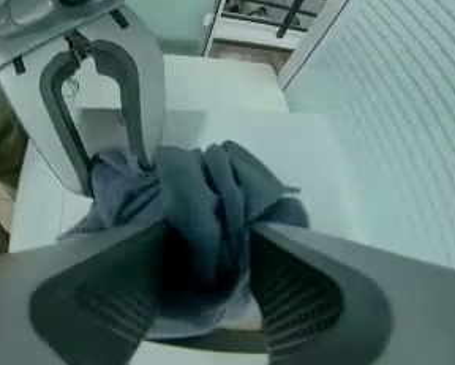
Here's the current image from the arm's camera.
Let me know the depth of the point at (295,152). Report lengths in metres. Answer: approximately 0.248 metres
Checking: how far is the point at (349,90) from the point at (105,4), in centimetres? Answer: approximately 46.5 centimetres
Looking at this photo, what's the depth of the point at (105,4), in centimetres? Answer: approximately 10.4 centimetres
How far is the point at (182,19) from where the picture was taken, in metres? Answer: approximately 1.164 metres
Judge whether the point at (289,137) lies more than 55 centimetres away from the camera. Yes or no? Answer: no
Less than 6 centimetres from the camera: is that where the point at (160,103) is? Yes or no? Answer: no
